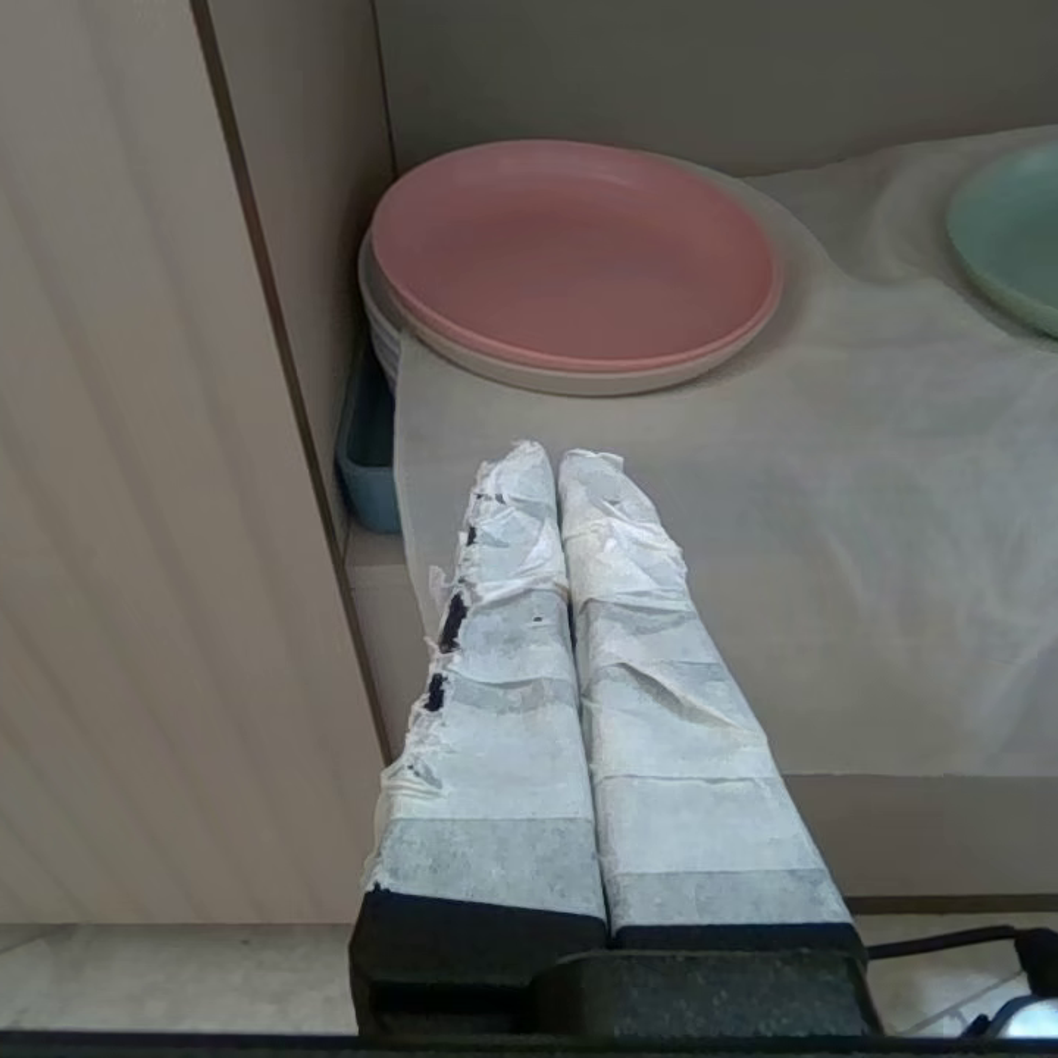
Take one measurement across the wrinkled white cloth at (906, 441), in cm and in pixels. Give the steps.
Actual size ≈ 36.1 cm
Opposite edges: (902, 774), (911, 146)
Apparent size = √((911 − 902)² + (774 − 146)²) = 628 px
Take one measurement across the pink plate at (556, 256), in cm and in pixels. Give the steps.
Actual size ≈ 19.4 cm
Opposite edges: (373, 251), (777, 262)
Apparent size = √((777 − 373)² + (262 − 251)²) = 404 px
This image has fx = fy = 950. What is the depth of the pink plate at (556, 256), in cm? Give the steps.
Depth = focal length × actual size / apparent size = 950 × 19.4 / 404 = 45.6 cm
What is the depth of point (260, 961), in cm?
66.8
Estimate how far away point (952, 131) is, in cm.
61.1
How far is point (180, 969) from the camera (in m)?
0.667
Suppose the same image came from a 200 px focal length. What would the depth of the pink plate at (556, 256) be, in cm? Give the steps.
Depth = focal length × actual size / apparent size = 200 × 19.4 / 404 = 9.6 cm
